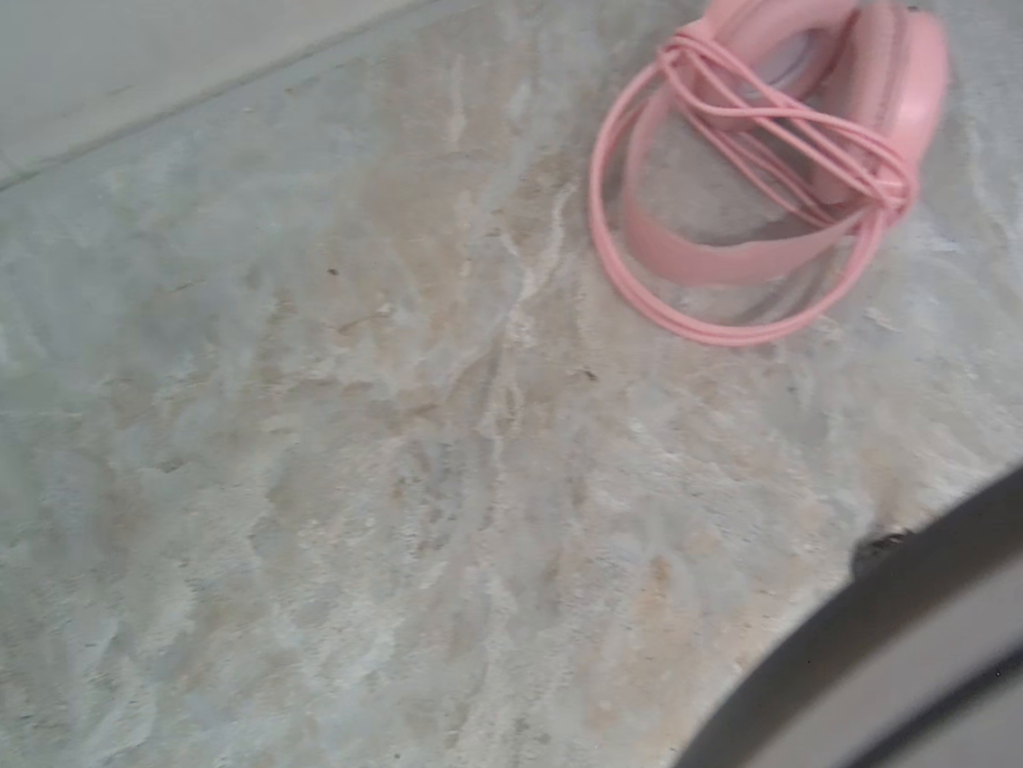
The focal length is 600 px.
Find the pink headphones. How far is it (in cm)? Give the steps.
Position in the image: (785, 36)
Edge pixels: (650, 66), (882, 234)
Size in the image = √((882 − 650)² + (234 − 66)²) = 286 px
Physical size ≈ 17.0 cm
Distance = focal length × physical size ÷ size in the image = 600 × 17.0 ÷ 286 = 35.7 cm
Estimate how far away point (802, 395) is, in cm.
37.1
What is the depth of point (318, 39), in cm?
42.6
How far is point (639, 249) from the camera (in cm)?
37.4
